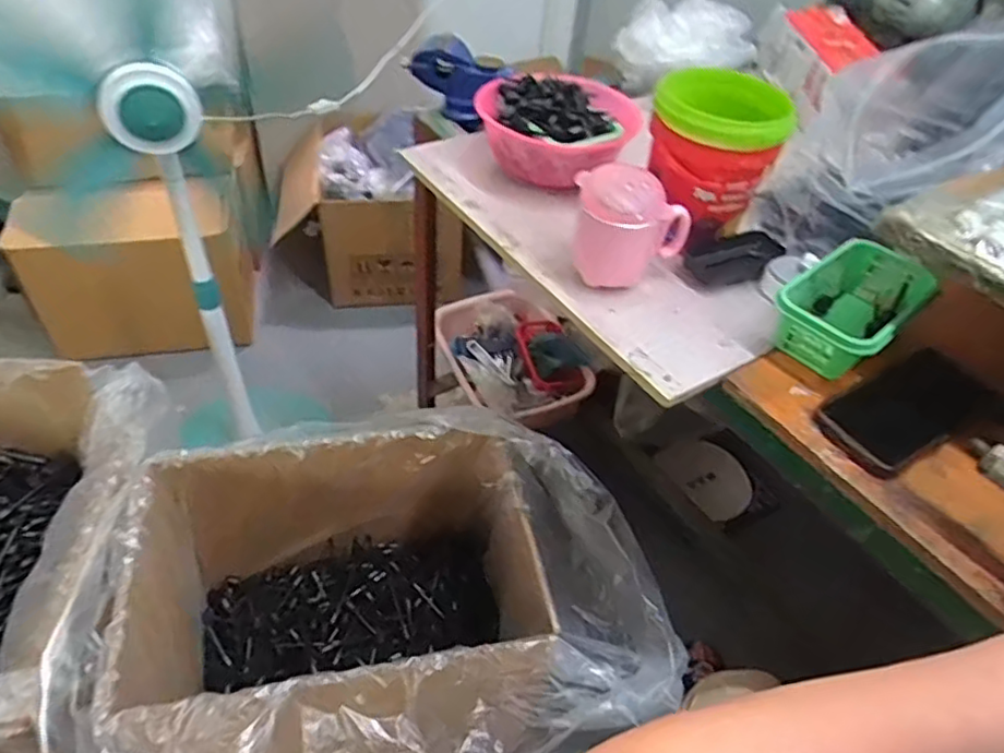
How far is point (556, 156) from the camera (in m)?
0.798
